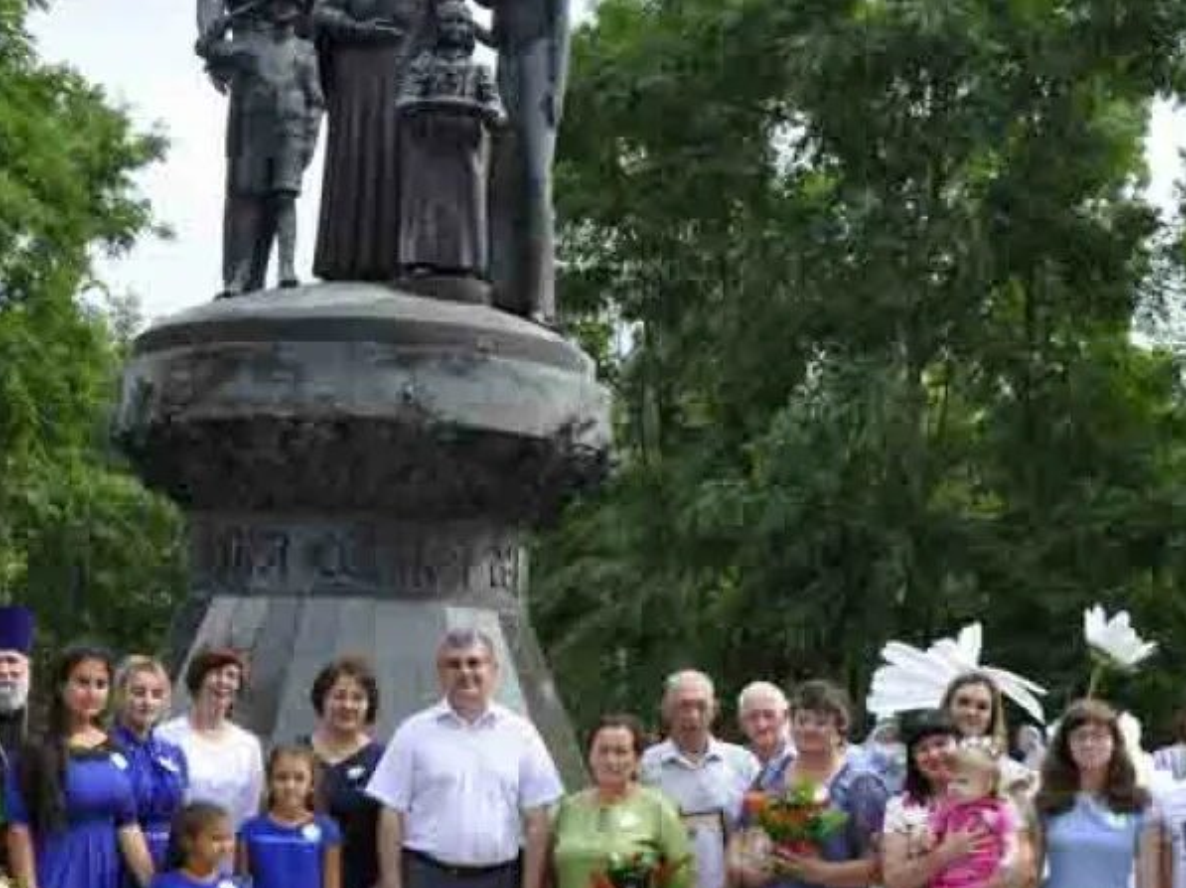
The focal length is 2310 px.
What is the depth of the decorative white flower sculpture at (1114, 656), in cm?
746.1
